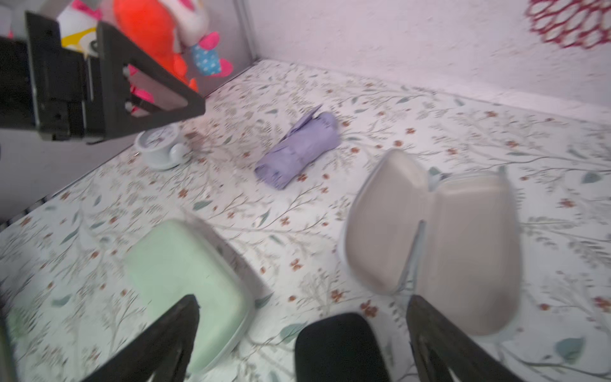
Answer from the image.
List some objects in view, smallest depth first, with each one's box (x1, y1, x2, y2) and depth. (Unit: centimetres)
black square object: [295, 313, 390, 382]; 19.3 cm
light green box: [125, 220, 254, 373]; 24.5 cm
open white container: [338, 149, 522, 338]; 26.3 cm
purple cloth roll: [255, 105, 341, 189]; 34.9 cm

